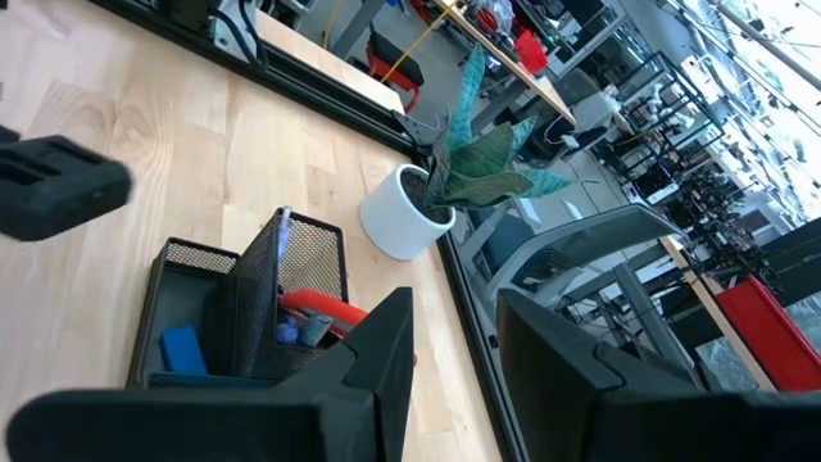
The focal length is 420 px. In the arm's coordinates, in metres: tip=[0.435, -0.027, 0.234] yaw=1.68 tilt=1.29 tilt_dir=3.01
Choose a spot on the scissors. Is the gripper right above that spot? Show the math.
Scissors: pixel (321, 308)
Where the gripper would land: below the image
Error right in the image ≈ 0.011 m
Error up in the image ≈ 0.067 m
Image right, in the arm's axes = (cos(yaw), sin(yaw)) = (cos(1.68), sin(1.68)) = (-0.109, 0.994)
Image up, in the arm's axes = (-sin(yaw), cos(yaw)) = (-0.994, -0.109)
Move = error right × image right + error up × image up = 0.011 × (-0.109, 0.994) + 0.067 × (-0.994, -0.109) = (-0.068, 0.004) m
Goal = tip + move = (0.435, -0.027) + (-0.068, 0.004) = (0.367, -0.023) m
Distance to move = √((-0.068)² + 0.004²) = 0.068 m
Lined up (within 0.02 m)? 0.068 ≥ 0.02, so no
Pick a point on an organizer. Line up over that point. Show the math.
Organizer: pixel (193, 320)
Where the gripper would land: below the image
Error right in the image ≈ -0.029 m
Error up in the image ≈ 0.112 m
Image right, in the arm's axes = (cos(yaw), sin(yaw)) = (cos(1.68), sin(1.68)) = (-0.109, 0.994)
Image up, in the arm's axes = (-sin(yaw), cos(yaw)) = (-0.994, -0.109)
Move = error right × image right + error up × image up = -0.029 × (-0.109, 0.994) + 0.112 × (-0.994, -0.109) = (-0.108, -0.041) m
Goal = tip + move = (0.435, -0.027) + (-0.108, -0.041) = (0.327, -0.068) m
Distance to move = √((-0.108)² + (-0.041)²) = 0.116 m
Lined up to begin with (within 0.02 m)? 0.116 ≥ 0.02, so no
